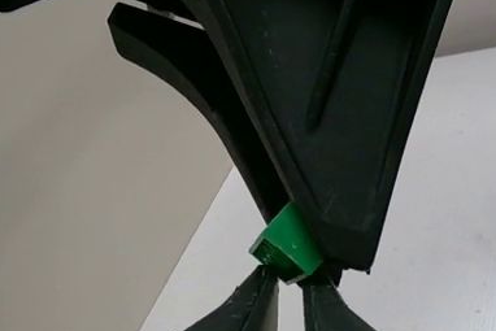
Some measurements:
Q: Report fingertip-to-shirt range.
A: not in frame
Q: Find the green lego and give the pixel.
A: 287,245
